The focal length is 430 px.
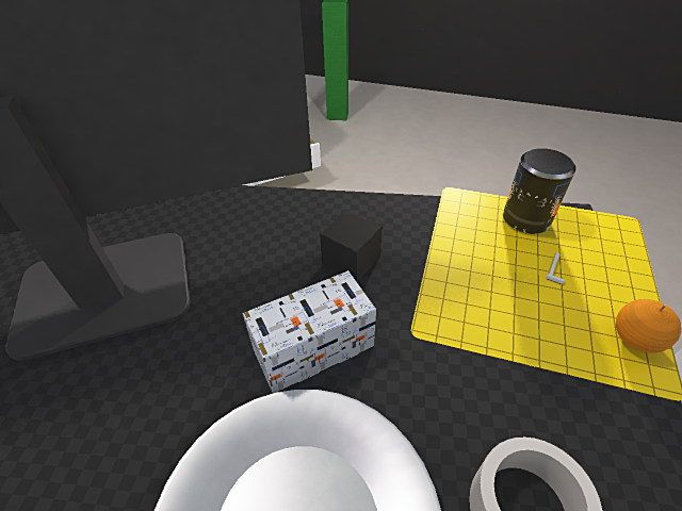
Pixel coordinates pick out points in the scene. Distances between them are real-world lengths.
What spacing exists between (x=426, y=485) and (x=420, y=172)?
1.871 m

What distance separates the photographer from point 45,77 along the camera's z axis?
39.7cm

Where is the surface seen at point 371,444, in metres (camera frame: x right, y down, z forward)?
(0.031, 0.191, 0.434)

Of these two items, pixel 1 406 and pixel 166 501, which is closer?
pixel 166 501

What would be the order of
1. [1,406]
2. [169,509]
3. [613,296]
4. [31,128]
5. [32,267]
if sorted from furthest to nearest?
1. [32,267]
2. [613,296]
3. [1,406]
4. [31,128]
5. [169,509]

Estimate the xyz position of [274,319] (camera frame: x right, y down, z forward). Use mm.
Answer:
(-72, 70, 464)

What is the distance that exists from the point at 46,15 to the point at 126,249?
0.342m

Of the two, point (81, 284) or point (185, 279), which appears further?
point (185, 279)

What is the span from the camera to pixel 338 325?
0.458m

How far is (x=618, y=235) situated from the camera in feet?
2.152

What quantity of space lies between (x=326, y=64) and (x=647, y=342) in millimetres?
2159

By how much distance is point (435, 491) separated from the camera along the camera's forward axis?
397mm

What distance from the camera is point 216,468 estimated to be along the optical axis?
42.2 cm

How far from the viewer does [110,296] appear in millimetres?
565

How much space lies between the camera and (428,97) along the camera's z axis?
269.7 cm

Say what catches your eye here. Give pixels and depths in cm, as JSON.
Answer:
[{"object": "monitor", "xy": [133, 142], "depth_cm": 46.4}, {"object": "can", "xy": [538, 190], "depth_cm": 60.1}, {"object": "box", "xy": [311, 330], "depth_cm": 45.4}]

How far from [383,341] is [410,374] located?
0.054 metres

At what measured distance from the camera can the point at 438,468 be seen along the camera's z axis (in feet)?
1.406
